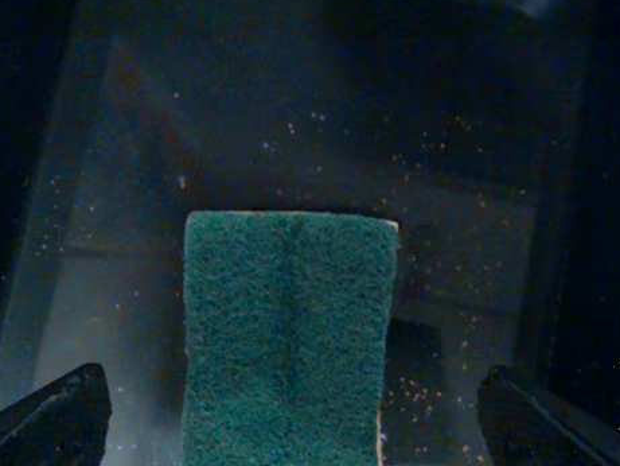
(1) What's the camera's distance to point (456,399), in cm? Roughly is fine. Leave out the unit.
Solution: 13
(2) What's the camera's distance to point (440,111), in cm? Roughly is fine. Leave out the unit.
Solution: 14
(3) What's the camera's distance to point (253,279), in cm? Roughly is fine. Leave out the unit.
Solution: 12
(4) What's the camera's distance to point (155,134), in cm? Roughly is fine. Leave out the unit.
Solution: 14
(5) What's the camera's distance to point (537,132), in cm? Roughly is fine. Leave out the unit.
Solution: 14
